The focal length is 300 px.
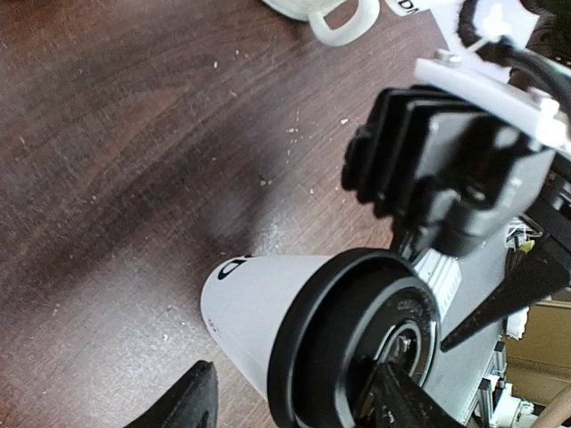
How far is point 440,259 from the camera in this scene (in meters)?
0.369

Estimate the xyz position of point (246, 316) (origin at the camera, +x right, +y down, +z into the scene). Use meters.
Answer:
(-0.020, 0.040, 0.123)

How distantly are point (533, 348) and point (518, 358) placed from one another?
0.149 meters

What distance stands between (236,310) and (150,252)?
69mm

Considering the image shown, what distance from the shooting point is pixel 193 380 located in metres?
0.077

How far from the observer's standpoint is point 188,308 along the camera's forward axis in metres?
0.174

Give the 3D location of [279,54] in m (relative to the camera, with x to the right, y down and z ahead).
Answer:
(-0.011, -0.133, 0.213)

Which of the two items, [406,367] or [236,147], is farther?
[236,147]

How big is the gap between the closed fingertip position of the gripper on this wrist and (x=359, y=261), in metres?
0.046

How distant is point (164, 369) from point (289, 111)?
20.3 cm

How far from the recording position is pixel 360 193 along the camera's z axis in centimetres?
5.7

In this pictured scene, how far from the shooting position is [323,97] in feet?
0.791

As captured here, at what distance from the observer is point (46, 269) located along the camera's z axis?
123 millimetres

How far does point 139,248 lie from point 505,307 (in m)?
0.184

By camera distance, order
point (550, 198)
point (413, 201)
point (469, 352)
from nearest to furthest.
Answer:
1. point (413, 201)
2. point (550, 198)
3. point (469, 352)

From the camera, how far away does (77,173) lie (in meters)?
0.134

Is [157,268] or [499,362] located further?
[499,362]

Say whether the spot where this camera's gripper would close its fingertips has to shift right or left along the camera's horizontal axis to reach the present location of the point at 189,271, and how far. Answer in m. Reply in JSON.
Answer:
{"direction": "left", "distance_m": 0.065}

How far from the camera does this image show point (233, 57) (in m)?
0.190

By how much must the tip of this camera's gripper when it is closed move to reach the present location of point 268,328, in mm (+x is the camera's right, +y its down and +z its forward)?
(-10, -13, 16)

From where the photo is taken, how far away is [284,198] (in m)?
0.218

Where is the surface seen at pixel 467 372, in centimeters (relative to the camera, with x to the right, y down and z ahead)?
(34.9, 30.0, 48.1)

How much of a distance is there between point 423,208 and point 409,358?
0.089m

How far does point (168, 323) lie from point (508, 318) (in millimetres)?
783

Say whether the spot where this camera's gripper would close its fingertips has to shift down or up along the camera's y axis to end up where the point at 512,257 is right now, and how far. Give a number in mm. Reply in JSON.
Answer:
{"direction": "down", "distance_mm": 32}

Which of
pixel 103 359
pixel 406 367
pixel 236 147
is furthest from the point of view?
pixel 236 147

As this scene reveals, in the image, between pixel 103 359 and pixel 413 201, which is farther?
pixel 103 359
